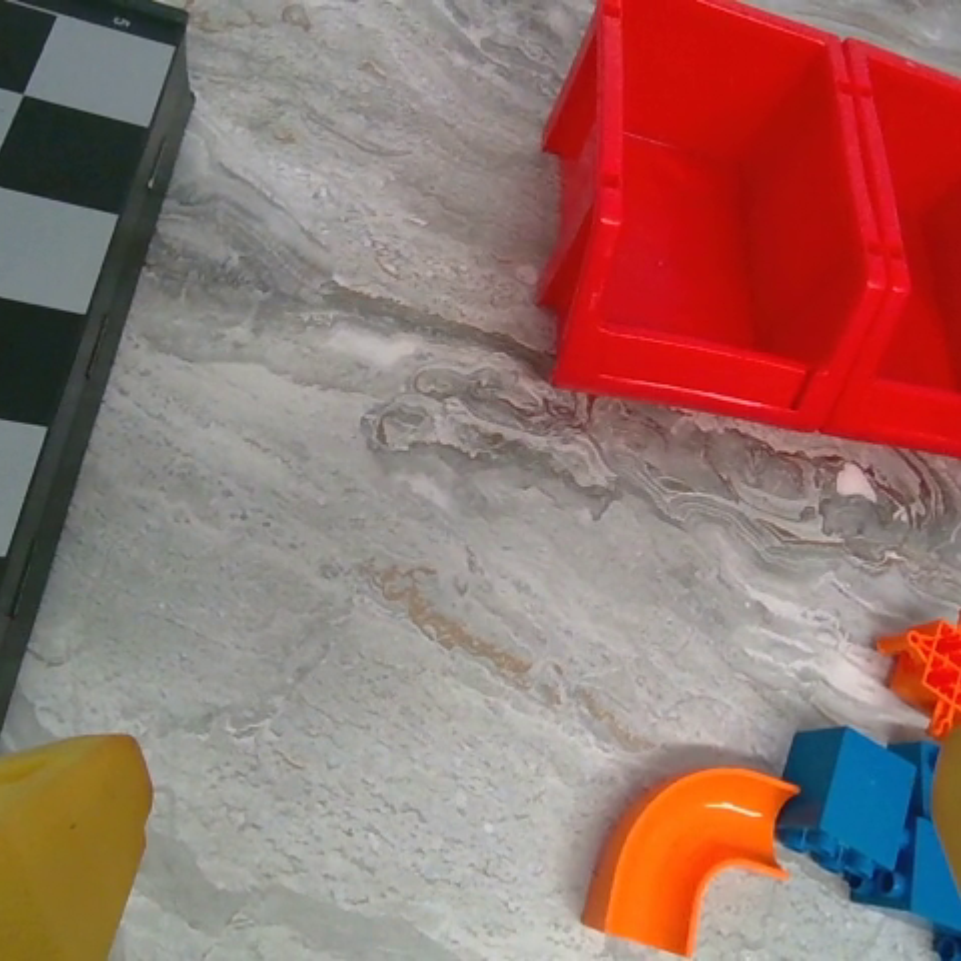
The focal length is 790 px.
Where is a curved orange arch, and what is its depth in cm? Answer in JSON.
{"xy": [705, 821], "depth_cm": 27.5}
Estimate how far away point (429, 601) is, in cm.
28.6
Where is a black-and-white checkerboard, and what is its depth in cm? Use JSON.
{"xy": [33, 115], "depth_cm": 26.3}
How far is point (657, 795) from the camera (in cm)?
26.7
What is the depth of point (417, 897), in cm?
24.9
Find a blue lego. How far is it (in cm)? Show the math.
Position in the image: (847, 811)
Edge pixels: (829, 870), (859, 733)
Size in pixels = √((859 - 829)² + (870 - 733)²) = 140 px
True size ≈ 5.0 cm
Distance from the camera = focal length · true size / size in pixels = 790 · 5.0 / 140 = 28.2 cm
